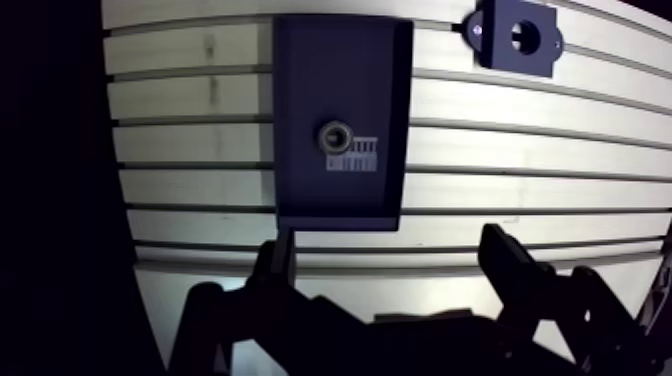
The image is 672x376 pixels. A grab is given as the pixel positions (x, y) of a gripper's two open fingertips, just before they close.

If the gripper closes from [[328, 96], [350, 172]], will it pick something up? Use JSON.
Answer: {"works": true}

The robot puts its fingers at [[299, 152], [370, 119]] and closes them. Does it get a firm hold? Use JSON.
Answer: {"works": true}

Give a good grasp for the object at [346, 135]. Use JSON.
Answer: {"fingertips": [[308, 140], [363, 132]]}

